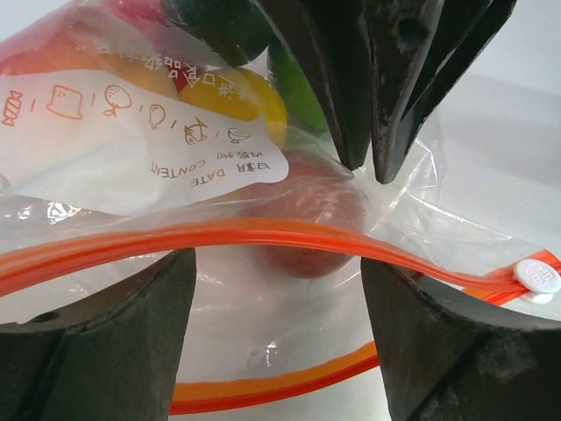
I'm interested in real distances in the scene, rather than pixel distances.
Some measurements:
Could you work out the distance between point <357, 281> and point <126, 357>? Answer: A string stretched from point <357, 281> to point <126, 357> would measure 12.9 centimeters.
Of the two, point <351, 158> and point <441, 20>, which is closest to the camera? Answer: Point <351, 158> and point <441, 20> differ in depth, and the closer of them is point <441, 20>.
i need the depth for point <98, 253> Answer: Measured from the camera, point <98, 253> is 8.2 centimeters away.
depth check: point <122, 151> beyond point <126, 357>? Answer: Yes.
